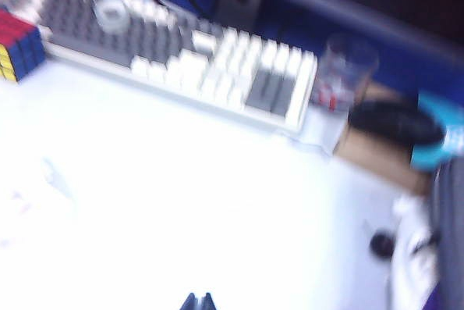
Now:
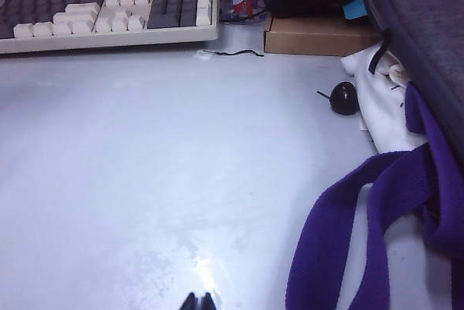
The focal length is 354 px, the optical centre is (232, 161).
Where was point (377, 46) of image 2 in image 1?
[426, 225]
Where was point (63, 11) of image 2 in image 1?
[177, 55]
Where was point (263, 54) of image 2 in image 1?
[330, 155]
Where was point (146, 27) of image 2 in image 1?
[244, 103]
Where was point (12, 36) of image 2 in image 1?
[130, 67]
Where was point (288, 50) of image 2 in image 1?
[352, 161]
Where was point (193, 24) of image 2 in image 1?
[283, 115]
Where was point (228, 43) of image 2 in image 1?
[305, 129]
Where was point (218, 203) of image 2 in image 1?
[259, 309]
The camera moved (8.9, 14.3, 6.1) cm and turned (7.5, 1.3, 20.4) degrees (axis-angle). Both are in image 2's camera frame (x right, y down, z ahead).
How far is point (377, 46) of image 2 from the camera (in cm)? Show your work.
Match in image 1: (426, 225)
Lens distortion: small
Without the rotation = (426, 225) rotated by (-7.5, -1.3, -20.4) degrees = (438, 200)
Disparity in y = 200 - 46 = 154 px
Pixels from centre = 200 - 161 = 39 px
Depth = (focal length · move down - pixels from centre · move ahead) / disparity = (354 · 14.3 - 39 · 6.1) / 154 = (5062.2 - 237.9) / 154 = 4824.3 / 154 = 31.3 cm
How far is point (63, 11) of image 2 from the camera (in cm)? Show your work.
Match in image 1: (177, 55)
Lens distortion: small
Without the rotation = (177, 55) rotated by (-7.5, -1.3, -20.4) degrees = (146, 129)
Disparity in y = 129 - 11 = 118 px
Pixels from centre = 129 - 161 = -32 px
Depth = (focal length · move down - pixels from centre · move ahead) / disparity = (354 · 14.3 - (-32) · 6.1) / 118 = (5062.2 - (-195.2)) / 118 = 5257.4 / 118 = 44.6 cm
